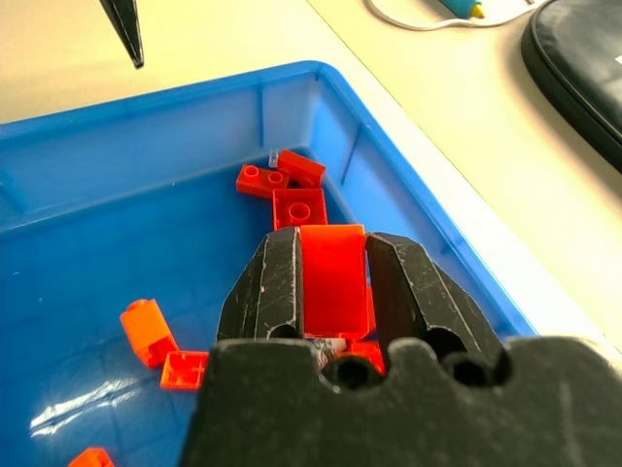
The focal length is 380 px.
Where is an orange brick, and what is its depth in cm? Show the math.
Location: (332, 278)
Endpoints: (333, 225), (339, 336)
Size in pixels = √((339 − 333)² + (336 − 225)²) = 111 px
Physical size ≈ 3.5 cm
Depth = focal length × physical size / size in pixels = 380 × 3.5 / 111 = 12.0 cm
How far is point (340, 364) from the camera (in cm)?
6.3
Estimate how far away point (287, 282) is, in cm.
7.4
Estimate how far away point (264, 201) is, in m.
0.239
